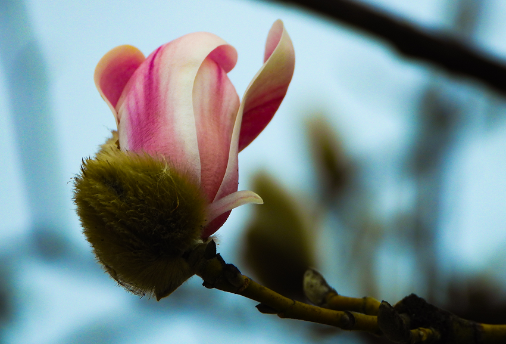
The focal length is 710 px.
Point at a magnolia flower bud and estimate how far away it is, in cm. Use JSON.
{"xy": [172, 154], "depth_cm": 14.0}
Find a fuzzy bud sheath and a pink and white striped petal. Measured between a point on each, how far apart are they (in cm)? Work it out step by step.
Fuzzy bud sheath: at (140, 217), depth ~ 13.5 cm
Pink and white striped petal: at (261, 100), depth ~ 15.0 cm
Difference across the image ~ 3.3 cm
Depth difference = 15.0 - 13.5 = 1.5 cm
Straight-line distance = sqrt(difference across the image**2 + depth difference**2) = sqrt(3.3**2 + 1.5**2) = 3.6 cm
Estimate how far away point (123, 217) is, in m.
0.134
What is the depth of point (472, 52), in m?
0.200
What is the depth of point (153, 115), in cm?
14.4
